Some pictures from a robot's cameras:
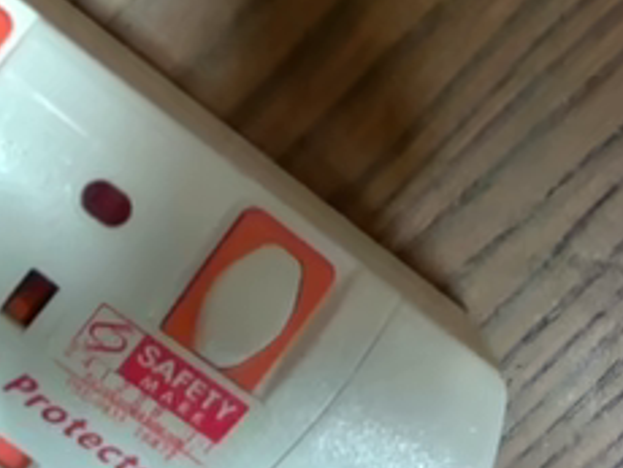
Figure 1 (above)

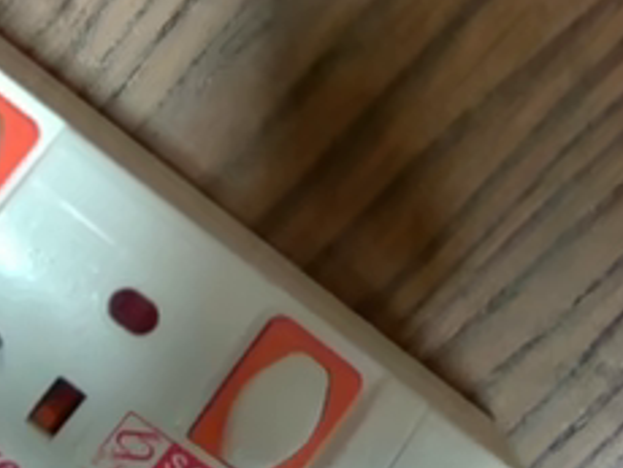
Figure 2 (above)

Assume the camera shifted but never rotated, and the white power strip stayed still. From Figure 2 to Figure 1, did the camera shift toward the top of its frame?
no
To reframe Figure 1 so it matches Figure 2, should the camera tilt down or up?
up
